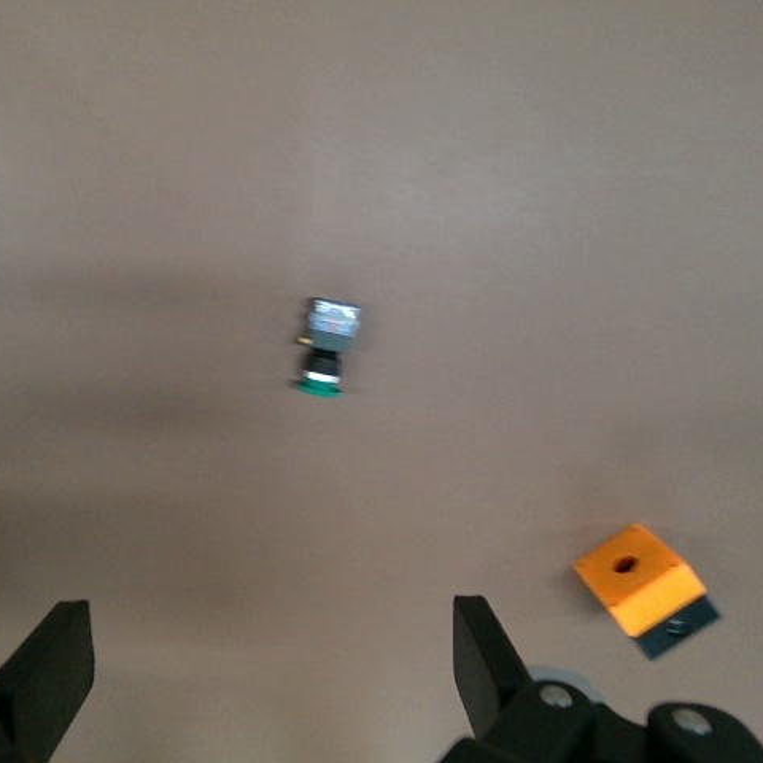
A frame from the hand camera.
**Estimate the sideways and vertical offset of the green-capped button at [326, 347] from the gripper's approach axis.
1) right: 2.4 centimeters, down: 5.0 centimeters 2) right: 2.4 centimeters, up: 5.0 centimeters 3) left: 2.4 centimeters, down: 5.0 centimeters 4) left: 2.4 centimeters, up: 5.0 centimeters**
2

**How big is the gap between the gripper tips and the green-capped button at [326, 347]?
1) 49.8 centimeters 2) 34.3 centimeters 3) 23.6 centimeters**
2

